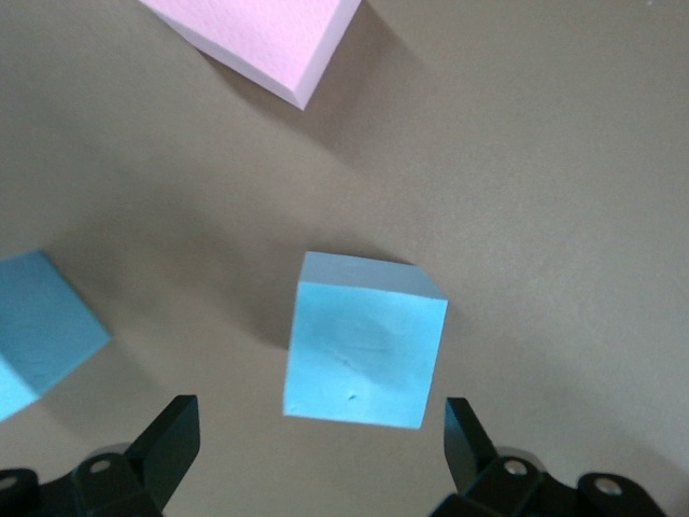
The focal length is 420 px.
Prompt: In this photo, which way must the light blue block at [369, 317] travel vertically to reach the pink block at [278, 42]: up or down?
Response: up

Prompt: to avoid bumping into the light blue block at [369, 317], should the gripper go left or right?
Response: left

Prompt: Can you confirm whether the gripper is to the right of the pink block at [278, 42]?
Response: yes

